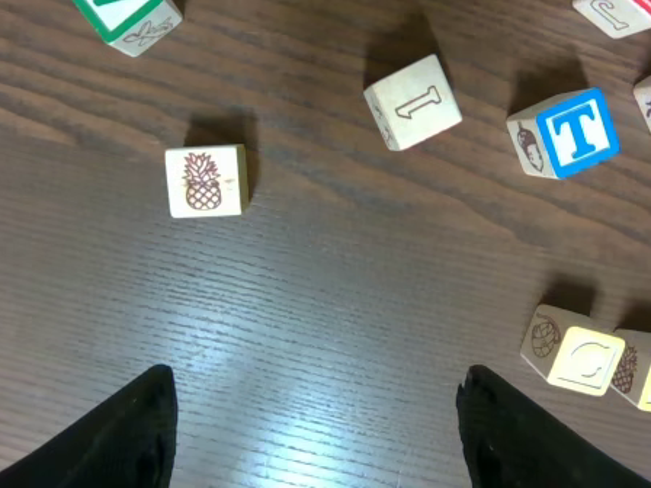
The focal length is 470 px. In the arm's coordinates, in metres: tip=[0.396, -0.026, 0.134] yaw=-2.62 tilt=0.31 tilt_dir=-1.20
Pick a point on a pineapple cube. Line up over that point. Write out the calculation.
Pineapple cube: at (205, 182)
Spot straight below the gripper: (298, 252)
Gap right in the image ≈ -0.040 m
Gap up in the image ≈ 0.037 m
Image right, in the arm's axes = (cos(yaw), sin(yaw)) = (cos(-2.62), sin(-2.62)) = (-0.867, -0.498)
Image up, in the arm's axes = (-sin(yaw), cos(yaw)) = (0.498, -0.867)
Move = gap right · image right + gap up · image up = -0.040 · (-0.867, -0.498) + 0.037 · (0.498, -0.867) = (0.053, -0.012) m
Goal = tip + move = (0.396, -0.026) + (0.053, -0.012) = (0.449, -0.038) m
Length of the move = √(0.053² + (-0.012)²) = 0.054 m
Lined up before the move (within 0.02 m)? 0.054 ≥ 0.02, so no
